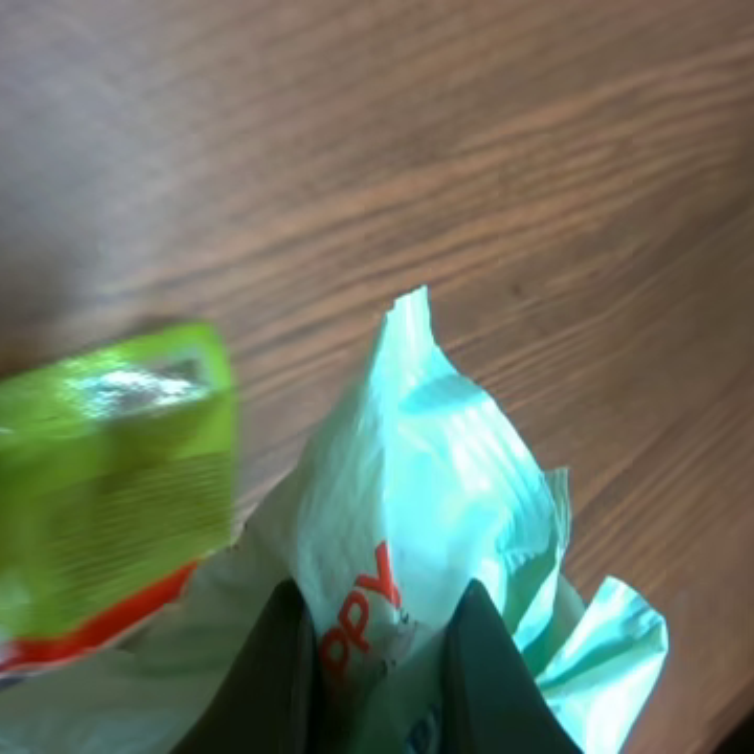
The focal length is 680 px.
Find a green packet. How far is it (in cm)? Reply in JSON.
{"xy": [68, 463], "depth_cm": 21.3}
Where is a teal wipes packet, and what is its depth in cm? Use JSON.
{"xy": [417, 505], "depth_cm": 8.8}
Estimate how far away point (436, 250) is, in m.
0.26
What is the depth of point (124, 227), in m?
0.21
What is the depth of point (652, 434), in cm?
33.1
